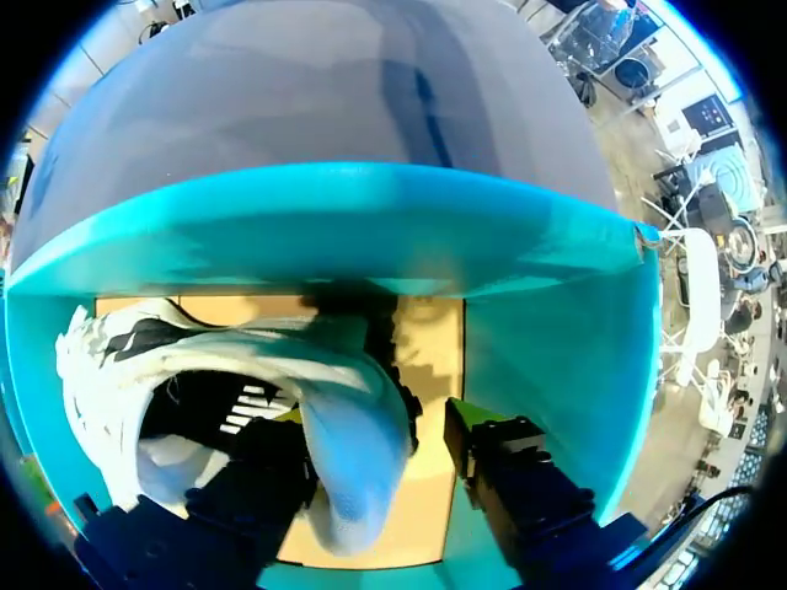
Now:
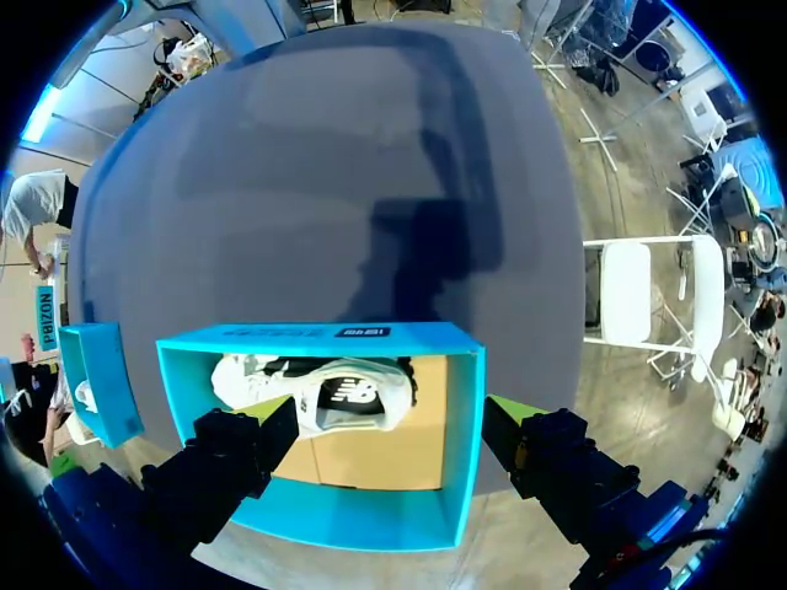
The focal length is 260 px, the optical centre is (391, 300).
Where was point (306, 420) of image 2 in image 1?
[130, 475]
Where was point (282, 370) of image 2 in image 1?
[121, 350]
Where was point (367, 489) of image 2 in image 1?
[321, 568]
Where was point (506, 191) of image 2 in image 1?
[523, 110]
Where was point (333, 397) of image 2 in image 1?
[224, 426]
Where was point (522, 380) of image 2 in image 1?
hidden
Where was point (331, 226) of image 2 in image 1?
[265, 122]
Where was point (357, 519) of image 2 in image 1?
out of view
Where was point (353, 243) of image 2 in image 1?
[294, 141]
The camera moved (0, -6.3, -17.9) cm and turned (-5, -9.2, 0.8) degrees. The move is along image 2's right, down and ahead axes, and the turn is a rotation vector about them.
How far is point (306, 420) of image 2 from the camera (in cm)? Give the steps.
In image 1: (130, 475)
Lens distortion: too large to triangulate
Depth by eye: about 23.7 cm
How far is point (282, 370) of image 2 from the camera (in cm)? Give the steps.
In image 1: (121, 350)
Lens distortion: too large to triangulate
Depth by eye: about 28.2 cm
